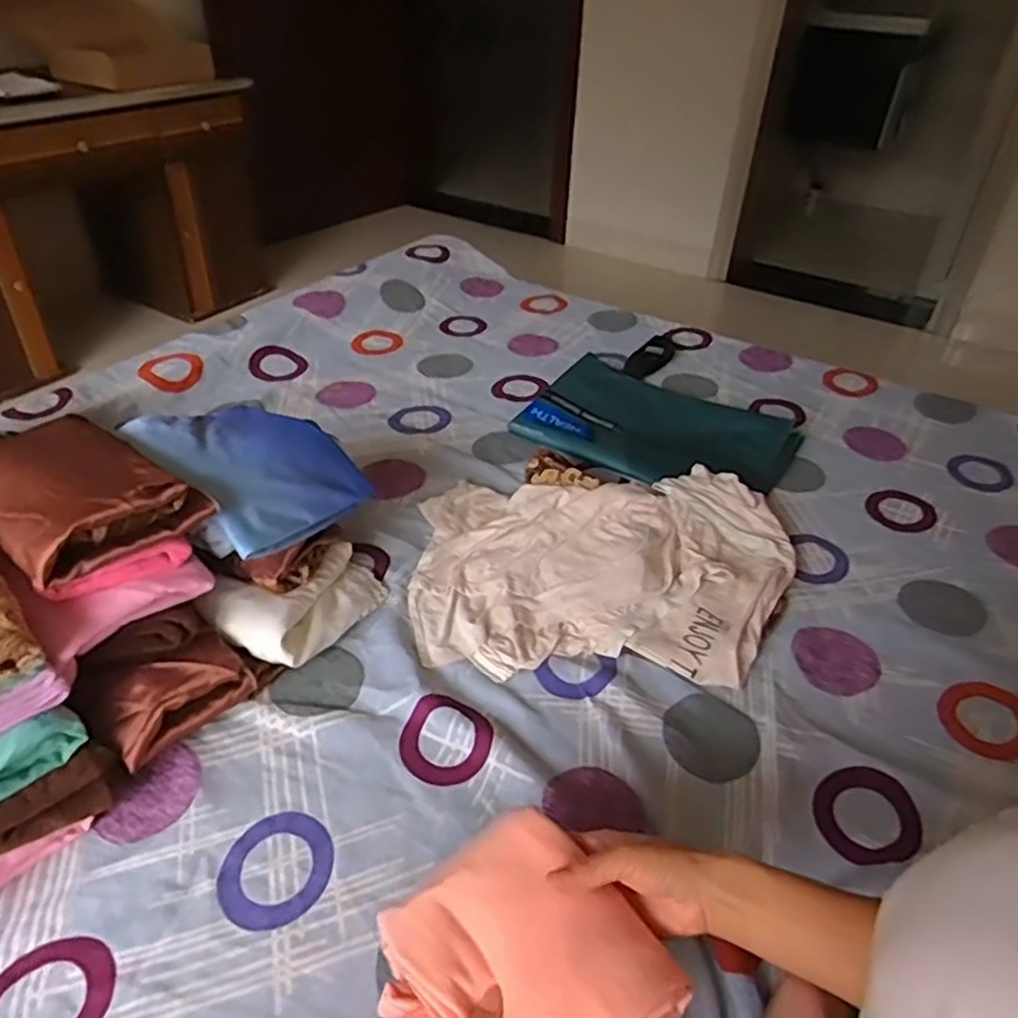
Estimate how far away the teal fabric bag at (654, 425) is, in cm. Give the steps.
Opposite edges: (541, 393), (785, 474)
Real span ≈ 39.2 cm
Apparent span = √((785 − 541)² + (474 − 393)²) = 257 px
Focal length ≈ 740 px
Distance = focal length × real span / apparent span = 740 × 39.2 / 257 = 112.9 cm
